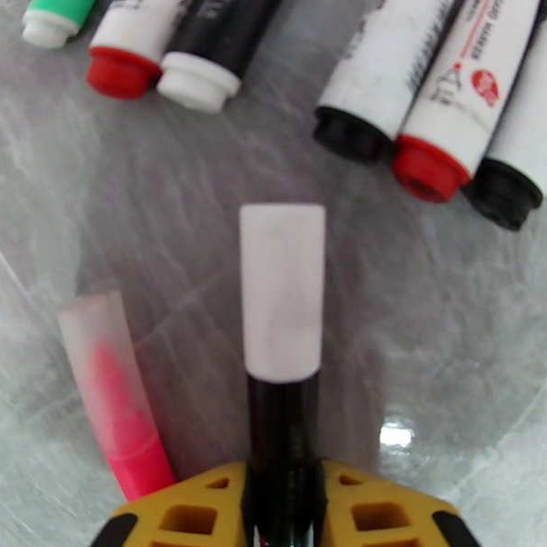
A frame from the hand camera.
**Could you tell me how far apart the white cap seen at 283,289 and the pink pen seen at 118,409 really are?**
46 mm

